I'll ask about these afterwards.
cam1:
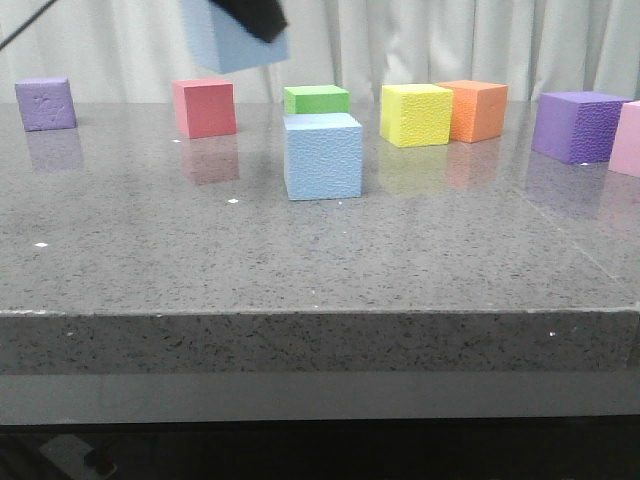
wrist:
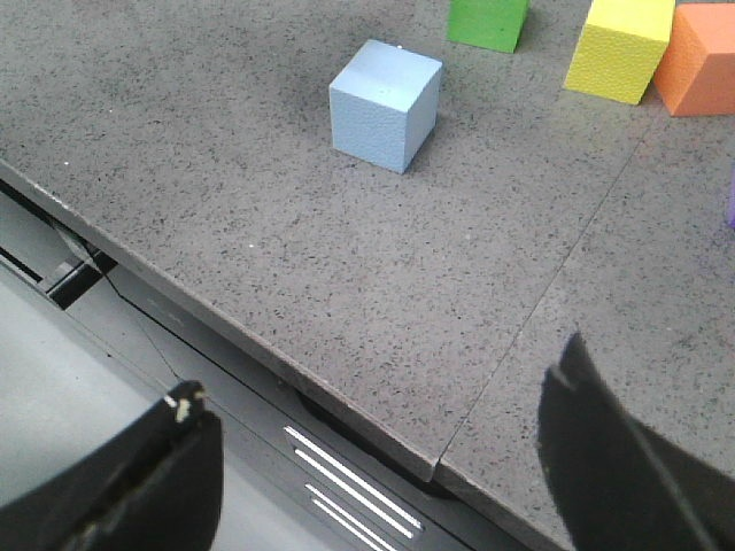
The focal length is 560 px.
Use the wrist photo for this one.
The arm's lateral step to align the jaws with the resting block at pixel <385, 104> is one centimetre to the right.
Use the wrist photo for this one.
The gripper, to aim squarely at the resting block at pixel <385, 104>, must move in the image up.
